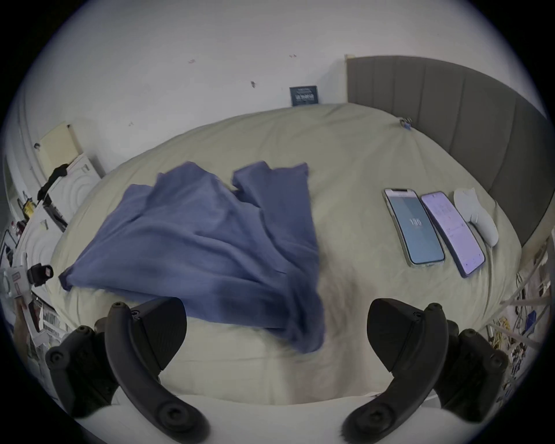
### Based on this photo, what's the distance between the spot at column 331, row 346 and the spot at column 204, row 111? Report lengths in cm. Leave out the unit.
124.4

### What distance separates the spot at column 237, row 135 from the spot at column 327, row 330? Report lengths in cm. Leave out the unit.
58.7

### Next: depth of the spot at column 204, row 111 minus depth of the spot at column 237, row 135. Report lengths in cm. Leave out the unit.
34.5

